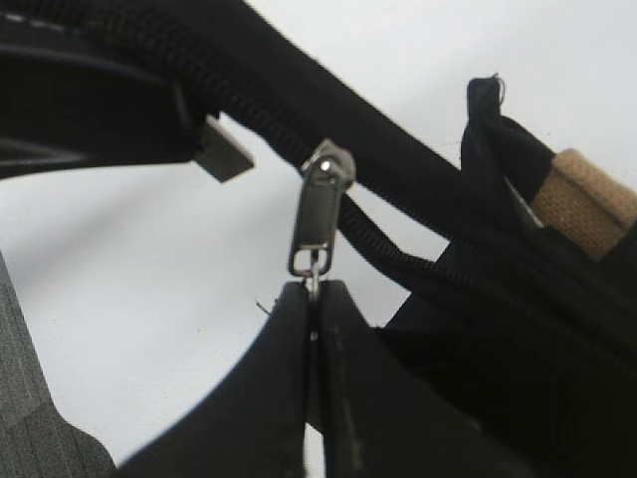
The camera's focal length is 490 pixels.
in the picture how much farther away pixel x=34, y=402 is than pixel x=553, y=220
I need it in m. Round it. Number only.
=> 1.22
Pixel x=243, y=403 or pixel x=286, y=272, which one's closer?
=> pixel x=243, y=403
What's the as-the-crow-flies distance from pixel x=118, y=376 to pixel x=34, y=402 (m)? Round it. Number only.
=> 1.27
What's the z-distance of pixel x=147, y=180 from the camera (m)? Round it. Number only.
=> 0.42
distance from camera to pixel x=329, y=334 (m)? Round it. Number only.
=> 0.09
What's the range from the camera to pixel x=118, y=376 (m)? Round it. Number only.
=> 0.35
